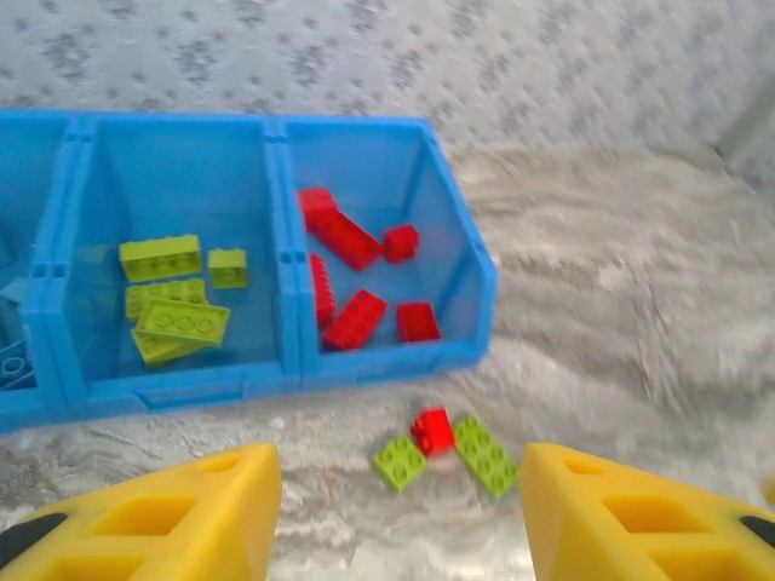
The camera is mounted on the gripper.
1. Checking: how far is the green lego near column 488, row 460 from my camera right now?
~0.384 metres
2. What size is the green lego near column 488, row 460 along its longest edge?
~0.063 metres
